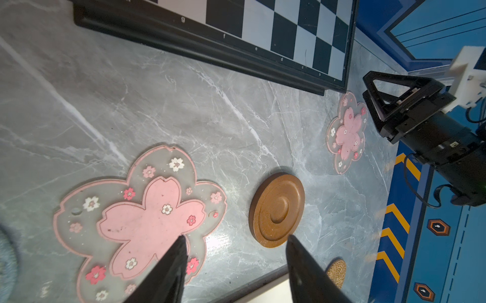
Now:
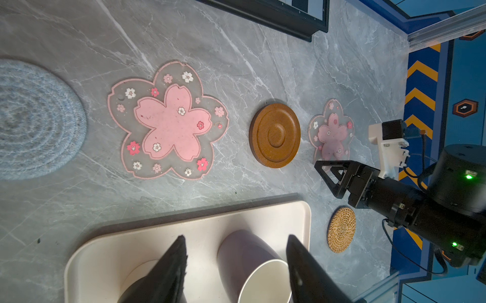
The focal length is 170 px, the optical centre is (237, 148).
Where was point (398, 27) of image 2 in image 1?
[401, 66]
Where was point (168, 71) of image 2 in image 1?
[150, 161]
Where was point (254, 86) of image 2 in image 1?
[259, 157]
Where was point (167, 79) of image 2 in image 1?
[148, 172]
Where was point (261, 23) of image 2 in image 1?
[272, 80]
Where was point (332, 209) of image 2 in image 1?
[325, 265]
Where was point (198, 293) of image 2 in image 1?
out of view
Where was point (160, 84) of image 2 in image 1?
[138, 180]
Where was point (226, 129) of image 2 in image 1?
[223, 216]
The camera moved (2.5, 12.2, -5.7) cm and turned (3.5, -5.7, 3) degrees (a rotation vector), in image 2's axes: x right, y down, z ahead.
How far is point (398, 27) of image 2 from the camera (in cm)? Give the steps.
In image 1: (401, 66)
Lens distortion: small, but non-square pixels can throw off triangulation
Estimated depth ≈ 52.3 cm
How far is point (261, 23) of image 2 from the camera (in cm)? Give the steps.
In image 1: (272, 80)
Lens distortion: small, but non-square pixels can throw off triangulation
Estimated depth ≈ 28.5 cm
